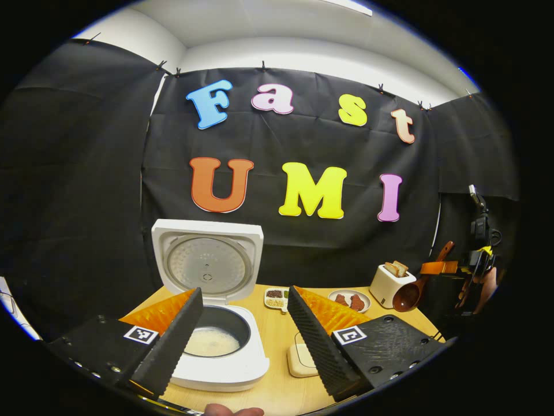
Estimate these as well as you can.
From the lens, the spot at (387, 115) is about 838 millimeters away.
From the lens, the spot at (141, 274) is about 744 millimeters away.
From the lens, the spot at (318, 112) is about 829 millimeters away.
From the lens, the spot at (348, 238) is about 873 millimeters away.
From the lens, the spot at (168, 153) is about 789 millimeters away.
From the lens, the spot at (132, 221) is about 706 millimeters away.
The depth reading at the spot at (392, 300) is 526 millimeters.
